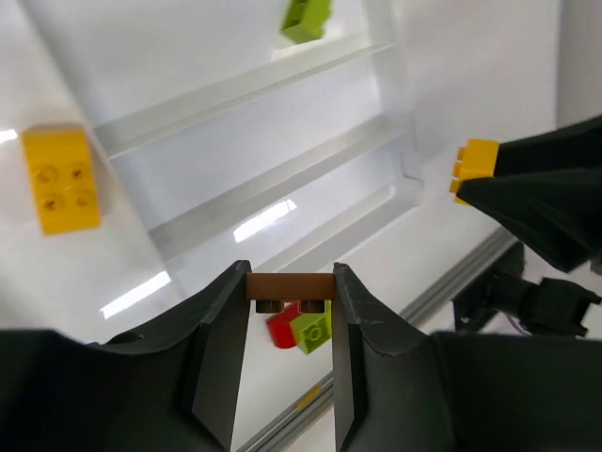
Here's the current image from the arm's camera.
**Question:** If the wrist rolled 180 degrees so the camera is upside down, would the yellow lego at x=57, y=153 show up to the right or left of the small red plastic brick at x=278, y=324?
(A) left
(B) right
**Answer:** (B)

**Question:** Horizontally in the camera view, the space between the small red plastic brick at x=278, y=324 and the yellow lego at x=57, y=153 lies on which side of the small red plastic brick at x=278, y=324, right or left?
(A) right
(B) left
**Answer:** (B)

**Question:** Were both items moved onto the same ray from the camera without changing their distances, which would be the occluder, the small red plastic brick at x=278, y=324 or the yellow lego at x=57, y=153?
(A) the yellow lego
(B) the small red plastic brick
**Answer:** (A)

